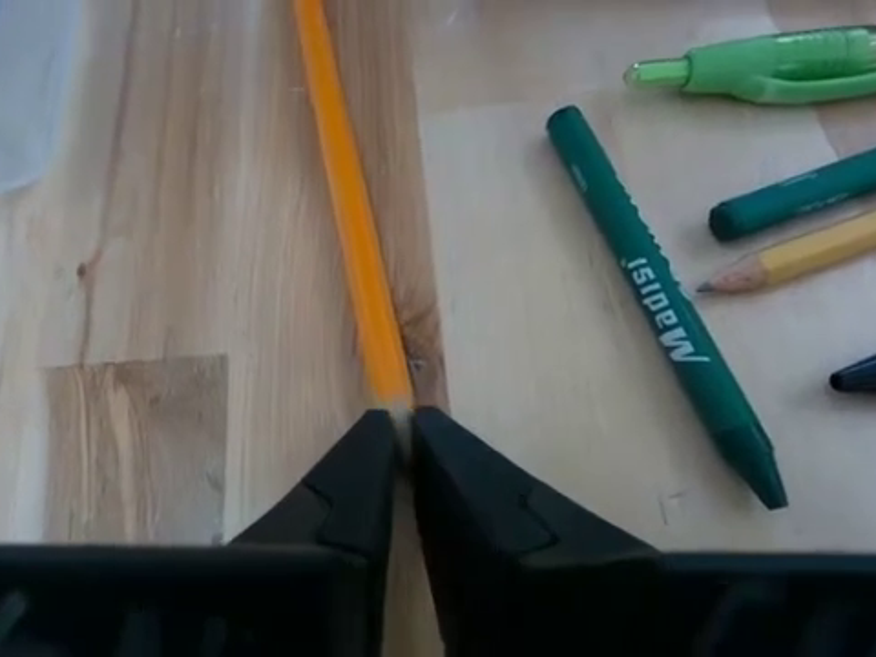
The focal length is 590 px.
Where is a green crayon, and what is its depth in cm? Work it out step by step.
Pixel: (657, 303)
Opposite edges: (554, 114), (780, 508)
Span in pixels = sqrt((780 - 554)^2 + (508 - 114)^2) = 454 px
Real span ≈ 8.8 cm
Distance from the camera = focal length * real span / span in pixels = 590 * 8.8 / 454 = 11.4 cm
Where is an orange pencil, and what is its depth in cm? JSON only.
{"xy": [349, 201], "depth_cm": 13.0}
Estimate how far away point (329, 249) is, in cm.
12.8
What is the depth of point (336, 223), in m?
0.130
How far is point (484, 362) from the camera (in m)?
0.114
